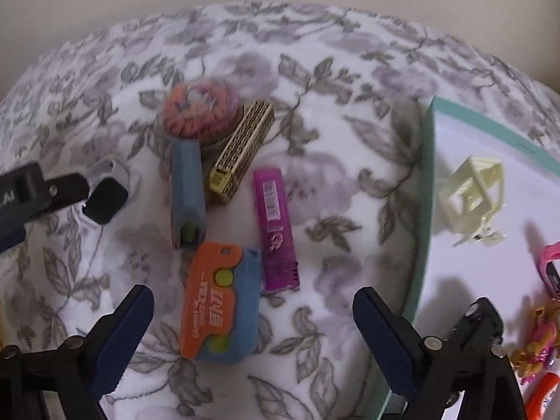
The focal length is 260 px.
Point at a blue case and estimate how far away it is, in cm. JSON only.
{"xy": [187, 194], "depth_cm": 14.4}
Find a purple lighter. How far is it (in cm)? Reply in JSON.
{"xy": [274, 228], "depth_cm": 16.0}
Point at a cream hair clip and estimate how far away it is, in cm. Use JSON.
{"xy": [471, 198], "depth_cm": 14.0}
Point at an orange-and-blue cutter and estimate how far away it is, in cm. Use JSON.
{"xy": [221, 301], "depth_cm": 13.8}
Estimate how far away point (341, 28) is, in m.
0.243
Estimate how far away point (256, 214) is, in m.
0.176
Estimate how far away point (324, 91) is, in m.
0.205
